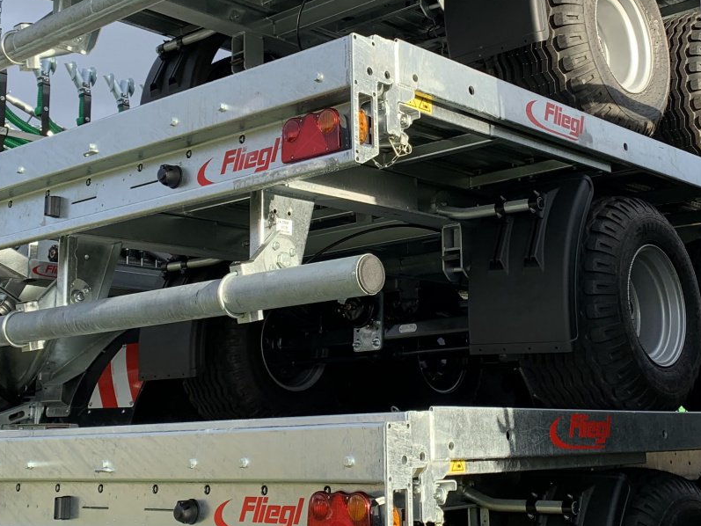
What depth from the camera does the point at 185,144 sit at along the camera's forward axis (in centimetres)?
388

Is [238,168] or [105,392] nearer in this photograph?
[238,168]

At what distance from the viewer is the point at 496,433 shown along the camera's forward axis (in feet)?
12.0

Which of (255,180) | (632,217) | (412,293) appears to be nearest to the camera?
(255,180)

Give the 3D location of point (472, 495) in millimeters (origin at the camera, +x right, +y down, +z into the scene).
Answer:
(442, 834, 4048)

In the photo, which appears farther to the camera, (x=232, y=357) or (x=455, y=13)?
(x=232, y=357)

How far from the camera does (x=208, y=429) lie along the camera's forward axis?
3.76 metres

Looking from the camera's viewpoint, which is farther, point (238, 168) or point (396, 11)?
point (396, 11)

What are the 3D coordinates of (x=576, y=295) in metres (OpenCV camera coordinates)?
(0.82, 0.12, 3.99)

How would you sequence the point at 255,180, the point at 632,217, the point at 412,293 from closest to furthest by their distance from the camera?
the point at 255,180 → the point at 632,217 → the point at 412,293

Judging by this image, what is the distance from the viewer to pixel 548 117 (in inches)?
153

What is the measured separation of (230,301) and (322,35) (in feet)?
6.96

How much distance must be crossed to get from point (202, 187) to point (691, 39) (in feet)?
8.76

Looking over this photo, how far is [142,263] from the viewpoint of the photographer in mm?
6265

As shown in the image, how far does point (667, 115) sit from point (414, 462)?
2.56 meters

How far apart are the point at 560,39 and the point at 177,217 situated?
171 centimetres

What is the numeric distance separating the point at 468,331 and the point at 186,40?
2164 mm

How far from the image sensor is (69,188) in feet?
14.2

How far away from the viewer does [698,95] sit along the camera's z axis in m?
5.12

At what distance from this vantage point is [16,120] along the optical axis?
7.16m

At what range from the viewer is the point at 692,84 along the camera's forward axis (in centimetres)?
512

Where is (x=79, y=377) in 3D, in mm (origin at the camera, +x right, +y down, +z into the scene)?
(-1428, 600, 6017)

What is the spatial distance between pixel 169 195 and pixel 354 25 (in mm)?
1799
